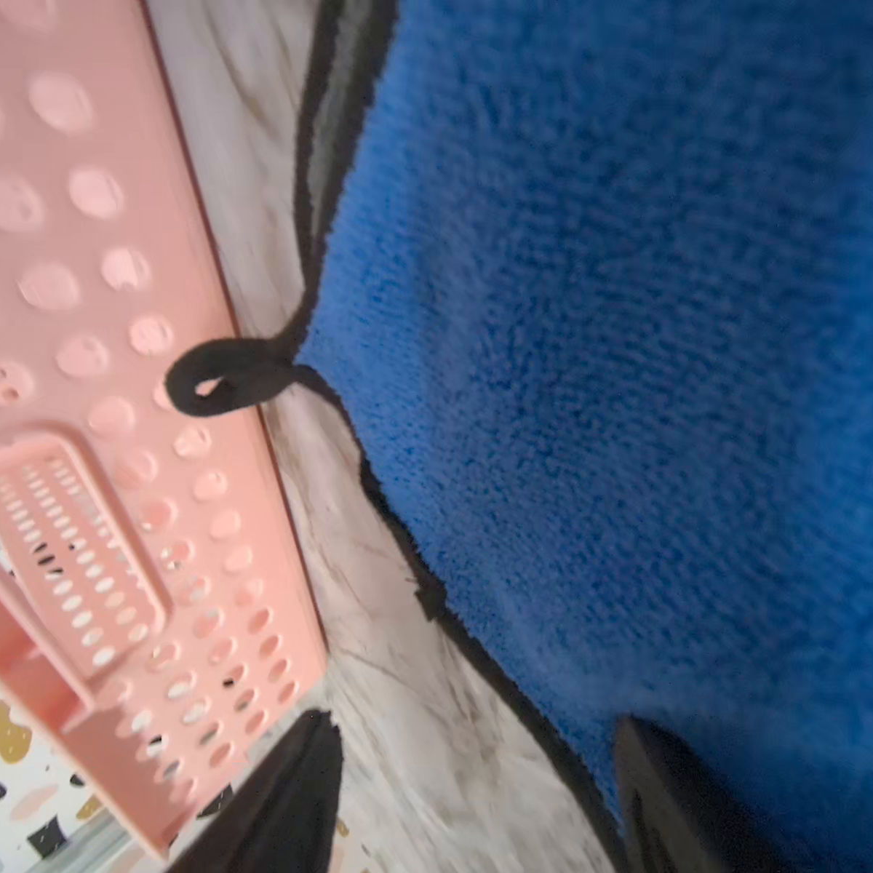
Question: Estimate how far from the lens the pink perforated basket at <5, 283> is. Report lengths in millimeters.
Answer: 95

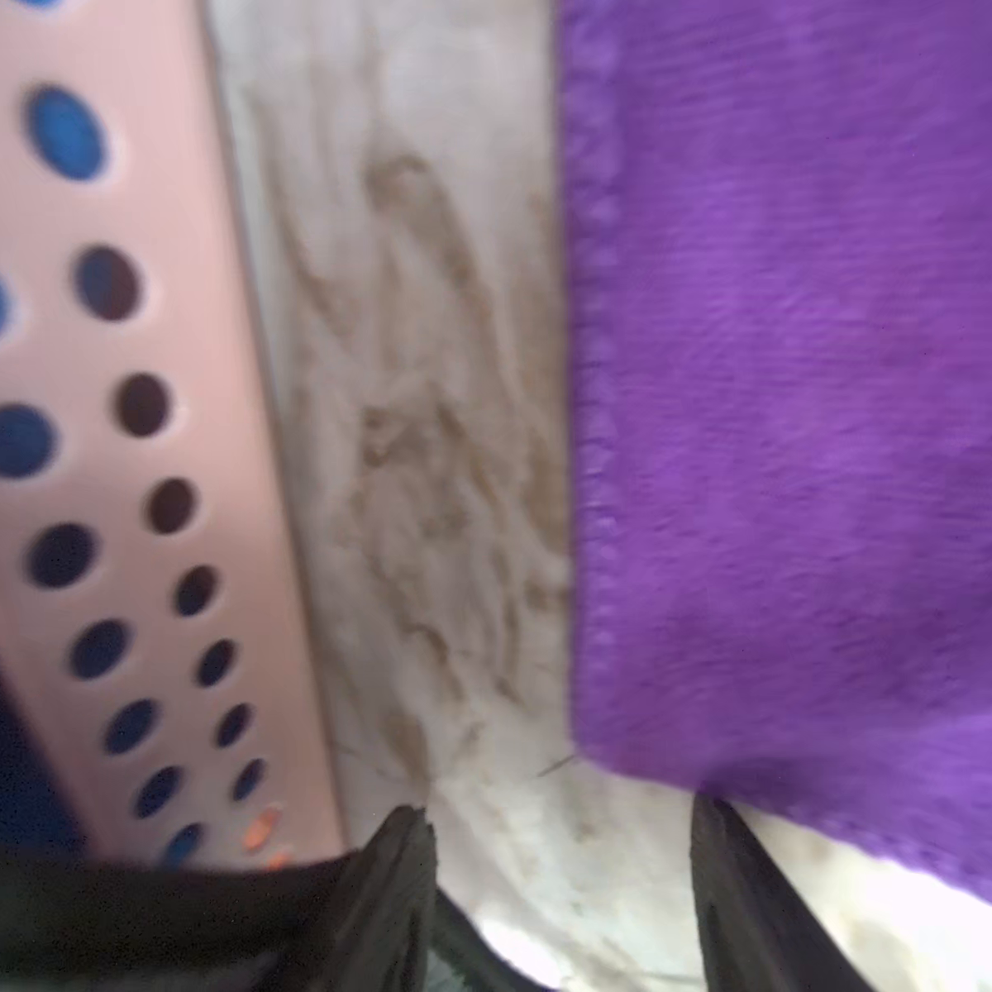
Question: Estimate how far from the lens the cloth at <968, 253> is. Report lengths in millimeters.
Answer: 51

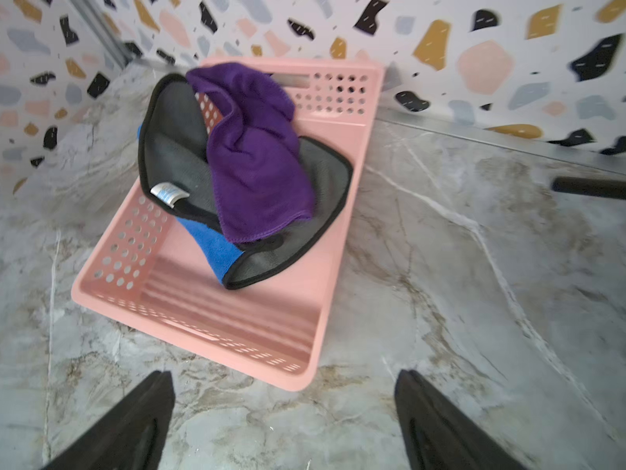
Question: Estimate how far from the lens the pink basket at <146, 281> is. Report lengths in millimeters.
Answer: 348

